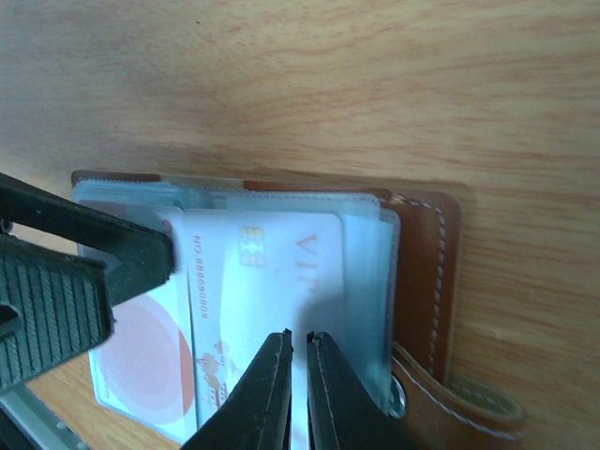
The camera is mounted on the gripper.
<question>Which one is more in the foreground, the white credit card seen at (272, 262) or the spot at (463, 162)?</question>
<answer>The spot at (463, 162).</answer>
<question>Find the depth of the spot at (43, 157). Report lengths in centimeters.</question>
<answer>18.5 cm.</answer>
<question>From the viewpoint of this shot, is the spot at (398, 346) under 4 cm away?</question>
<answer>Nope.</answer>
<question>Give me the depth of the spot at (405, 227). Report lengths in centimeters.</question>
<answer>8.4 cm.</answer>
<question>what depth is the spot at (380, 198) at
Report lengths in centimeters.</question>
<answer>8.7 cm.</answer>
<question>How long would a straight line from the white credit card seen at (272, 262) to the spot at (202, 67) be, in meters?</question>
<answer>0.064 m.</answer>
